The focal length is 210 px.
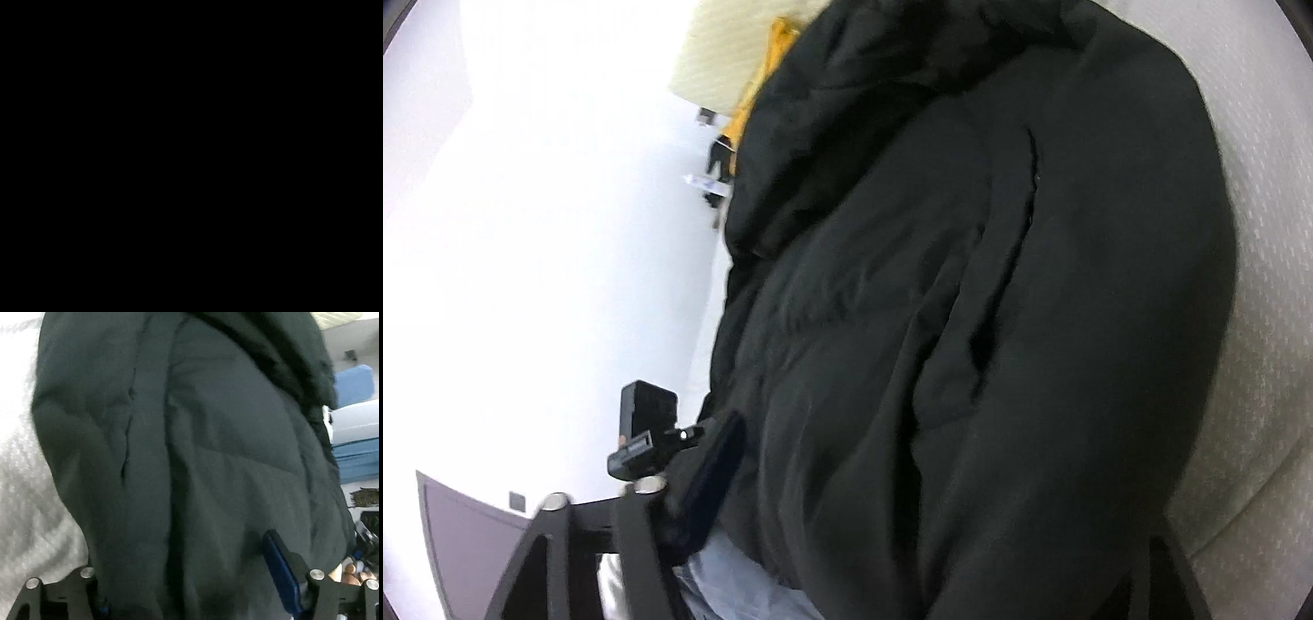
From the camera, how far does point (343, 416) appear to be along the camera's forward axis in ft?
3.933

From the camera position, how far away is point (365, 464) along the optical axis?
1.412 m

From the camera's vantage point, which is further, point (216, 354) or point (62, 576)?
point (216, 354)

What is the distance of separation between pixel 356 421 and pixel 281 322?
1590 millimetres

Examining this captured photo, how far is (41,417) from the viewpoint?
3.31 inches

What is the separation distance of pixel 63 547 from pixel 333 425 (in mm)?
1787

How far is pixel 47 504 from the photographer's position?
0.372ft

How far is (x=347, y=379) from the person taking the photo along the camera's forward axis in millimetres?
836

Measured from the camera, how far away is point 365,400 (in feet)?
3.182

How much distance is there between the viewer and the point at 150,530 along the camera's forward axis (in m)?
0.094

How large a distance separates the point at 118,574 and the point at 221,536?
0.194 ft

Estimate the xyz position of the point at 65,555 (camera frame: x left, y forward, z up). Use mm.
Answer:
(86, 115, -58)

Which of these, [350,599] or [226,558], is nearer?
[350,599]

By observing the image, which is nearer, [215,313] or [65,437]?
[65,437]

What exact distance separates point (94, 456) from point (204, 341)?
12.4cm

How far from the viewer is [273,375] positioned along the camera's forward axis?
0.769 ft

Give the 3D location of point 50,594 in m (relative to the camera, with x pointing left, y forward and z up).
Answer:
(0.061, 0.062, -0.053)

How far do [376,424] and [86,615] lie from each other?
1918 millimetres

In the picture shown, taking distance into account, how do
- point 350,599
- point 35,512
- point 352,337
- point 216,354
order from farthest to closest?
1. point 352,337
2. point 216,354
3. point 35,512
4. point 350,599

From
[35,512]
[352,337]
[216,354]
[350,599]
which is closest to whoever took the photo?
[350,599]

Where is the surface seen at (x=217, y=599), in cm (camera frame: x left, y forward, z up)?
(-1.4, 9.9, -7.4)

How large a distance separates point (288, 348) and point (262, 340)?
0.038 meters

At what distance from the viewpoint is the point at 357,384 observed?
2.787ft
